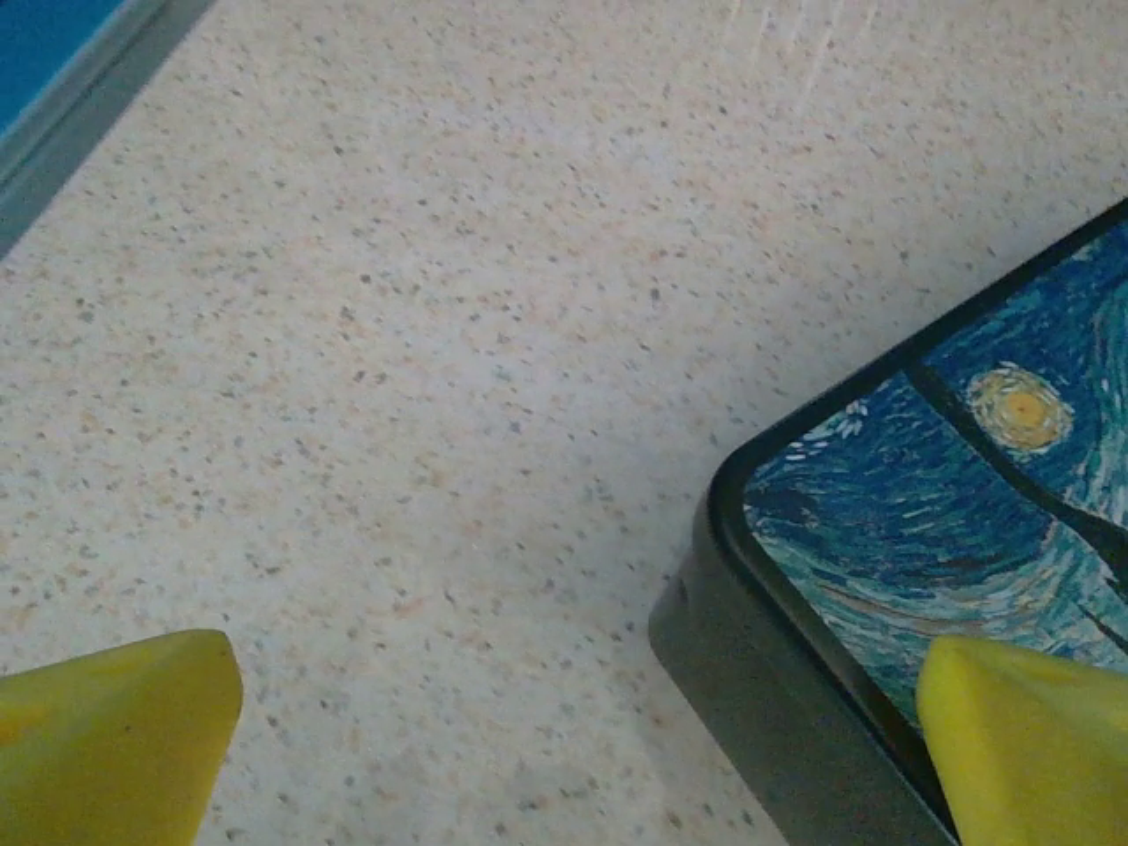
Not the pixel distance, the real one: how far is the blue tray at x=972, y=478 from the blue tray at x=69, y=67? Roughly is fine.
roughly 390 mm
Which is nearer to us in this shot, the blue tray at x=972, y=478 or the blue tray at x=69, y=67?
the blue tray at x=972, y=478
